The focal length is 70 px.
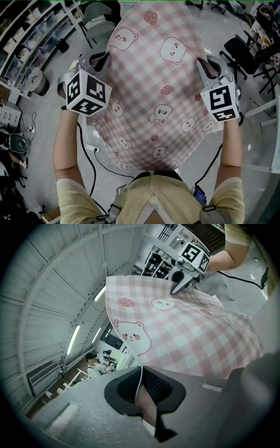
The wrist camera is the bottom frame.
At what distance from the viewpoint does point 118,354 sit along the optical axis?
1.530 m
